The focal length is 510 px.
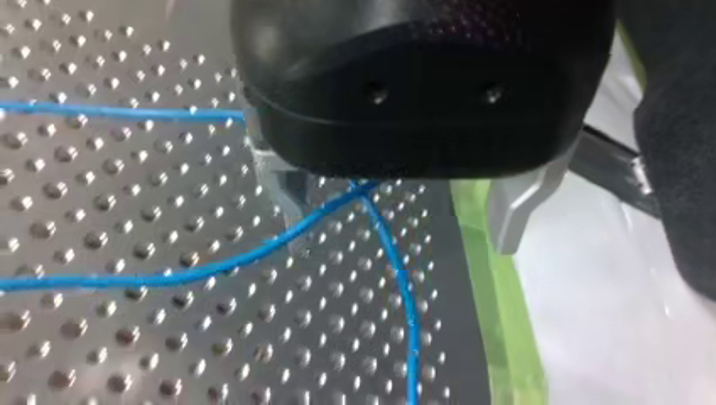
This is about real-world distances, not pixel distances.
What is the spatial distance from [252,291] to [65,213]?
8.9 centimetres

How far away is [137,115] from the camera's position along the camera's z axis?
262mm

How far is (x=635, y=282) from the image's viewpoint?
1.548 ft

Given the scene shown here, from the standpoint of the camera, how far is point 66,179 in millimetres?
228

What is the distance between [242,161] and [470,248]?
0.169 metres

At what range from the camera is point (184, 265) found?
24.0cm

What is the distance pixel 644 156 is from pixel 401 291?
1.490ft

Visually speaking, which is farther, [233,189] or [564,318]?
[564,318]

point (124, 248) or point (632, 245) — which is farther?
point (632, 245)

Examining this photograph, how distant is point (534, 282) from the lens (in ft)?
1.266

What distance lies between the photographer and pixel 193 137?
275 millimetres

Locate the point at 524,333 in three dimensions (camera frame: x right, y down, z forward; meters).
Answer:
(0.108, 0.077, 0.346)

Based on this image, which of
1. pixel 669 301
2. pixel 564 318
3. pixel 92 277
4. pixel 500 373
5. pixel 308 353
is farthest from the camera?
pixel 669 301

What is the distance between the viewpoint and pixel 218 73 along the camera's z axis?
30.5 cm

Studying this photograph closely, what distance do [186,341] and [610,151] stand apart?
1.688 feet

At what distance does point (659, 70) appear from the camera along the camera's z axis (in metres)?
0.731

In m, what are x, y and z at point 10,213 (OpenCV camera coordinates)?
(-0.144, -0.002, 0.210)

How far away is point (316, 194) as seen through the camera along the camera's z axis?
0.303 meters

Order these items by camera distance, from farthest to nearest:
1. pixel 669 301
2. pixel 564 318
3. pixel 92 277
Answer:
pixel 669 301 > pixel 564 318 > pixel 92 277

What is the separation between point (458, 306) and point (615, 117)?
0.439 metres

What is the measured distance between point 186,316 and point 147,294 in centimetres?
1.9

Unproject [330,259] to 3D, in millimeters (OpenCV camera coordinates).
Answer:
(-19, 23, 288)
